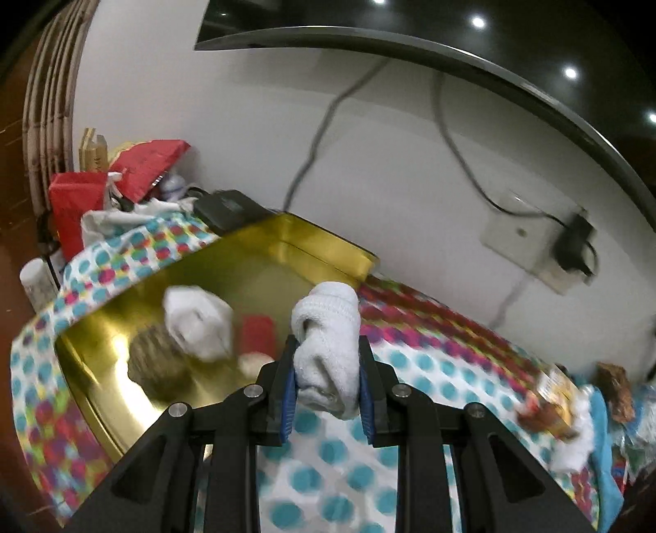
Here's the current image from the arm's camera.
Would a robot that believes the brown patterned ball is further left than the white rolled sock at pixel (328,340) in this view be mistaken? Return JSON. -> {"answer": "no"}
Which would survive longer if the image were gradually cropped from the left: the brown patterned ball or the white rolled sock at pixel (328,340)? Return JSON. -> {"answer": "the white rolled sock"}
